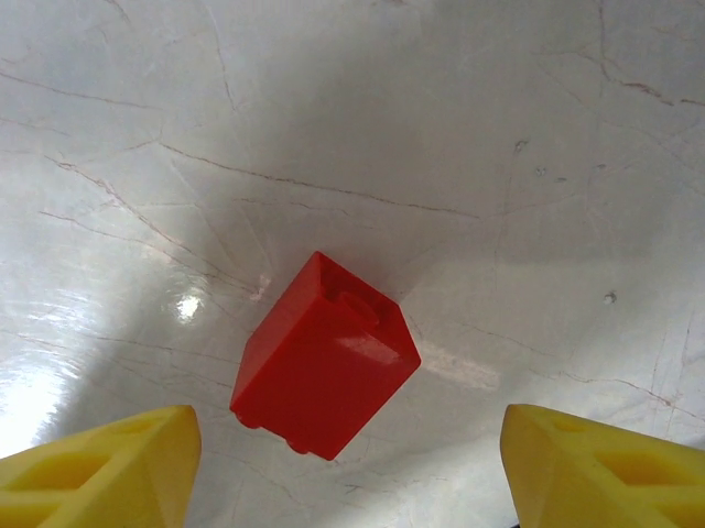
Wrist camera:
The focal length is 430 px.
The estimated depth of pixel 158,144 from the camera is 11.2 centimetres.
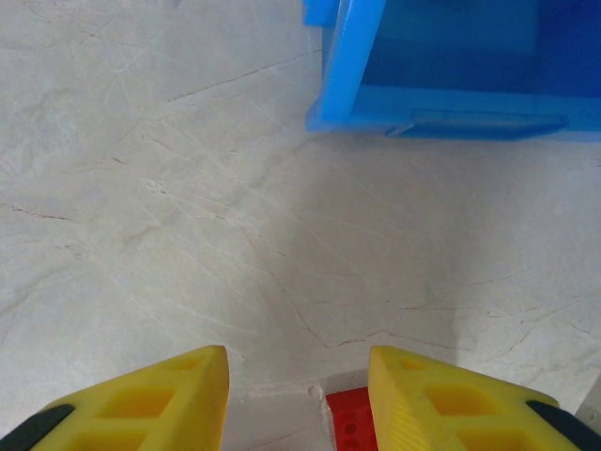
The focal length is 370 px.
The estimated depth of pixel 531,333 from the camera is 23.2 centimetres.
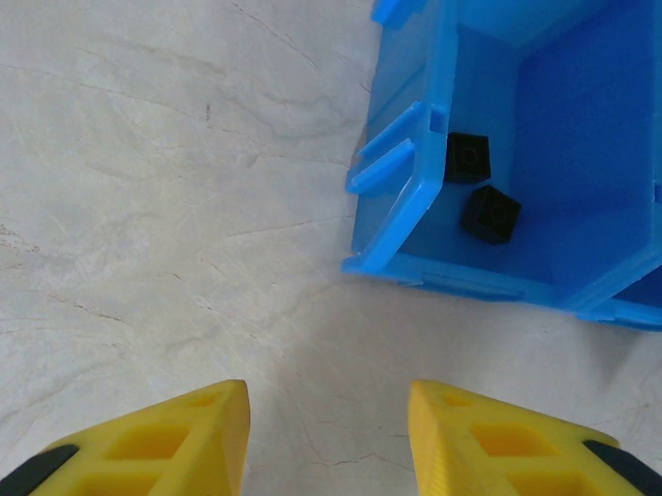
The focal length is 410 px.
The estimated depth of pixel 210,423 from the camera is 7.0 centimetres.
